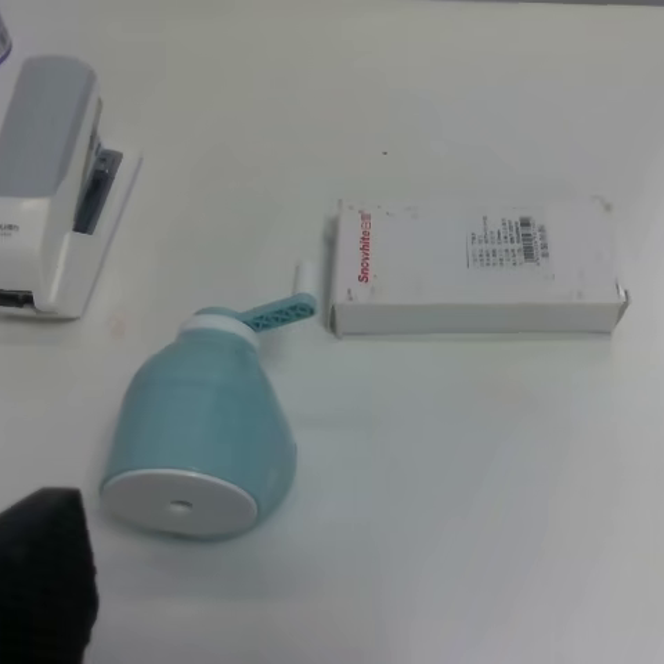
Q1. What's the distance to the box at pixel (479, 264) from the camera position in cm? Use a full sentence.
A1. In this image, the depth of the box at pixel (479, 264) is roughly 44.6 cm.

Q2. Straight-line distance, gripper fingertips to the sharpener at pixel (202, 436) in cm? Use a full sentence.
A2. The separation between the fingertips and the sharpener at pixel (202, 436) measures 21.7 cm.

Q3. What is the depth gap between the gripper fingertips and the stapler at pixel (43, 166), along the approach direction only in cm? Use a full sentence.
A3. The gripper's remaining advance to be level with the stapler at pixel (43, 166) is 32.0 cm.

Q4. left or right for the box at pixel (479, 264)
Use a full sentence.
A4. With respect to the fingers, the box at pixel (479, 264) is located on the right.

